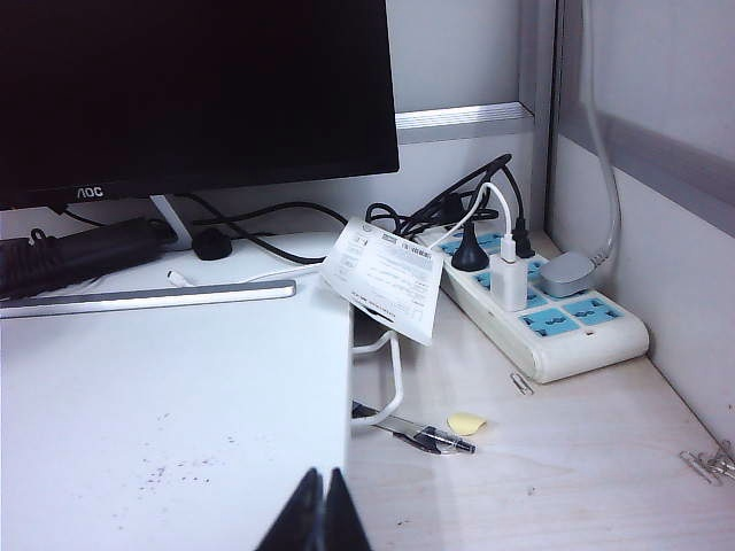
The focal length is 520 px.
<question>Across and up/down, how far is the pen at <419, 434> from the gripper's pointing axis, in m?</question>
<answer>0.037 meters to the right, 0.208 meters down</answer>
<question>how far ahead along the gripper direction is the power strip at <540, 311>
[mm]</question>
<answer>297 millimeters</answer>
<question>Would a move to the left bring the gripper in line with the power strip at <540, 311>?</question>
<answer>no</answer>
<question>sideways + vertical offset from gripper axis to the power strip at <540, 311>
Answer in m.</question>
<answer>0.142 meters to the right, 0.173 meters down</answer>
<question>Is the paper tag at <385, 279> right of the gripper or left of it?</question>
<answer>right</answer>
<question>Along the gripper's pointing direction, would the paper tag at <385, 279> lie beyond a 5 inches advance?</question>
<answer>yes</answer>
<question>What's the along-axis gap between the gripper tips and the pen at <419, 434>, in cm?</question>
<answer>19.4 centimeters</answer>
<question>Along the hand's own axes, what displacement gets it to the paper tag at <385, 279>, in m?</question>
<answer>0.012 meters to the right, 0.170 meters down, 0.338 meters forward</answer>
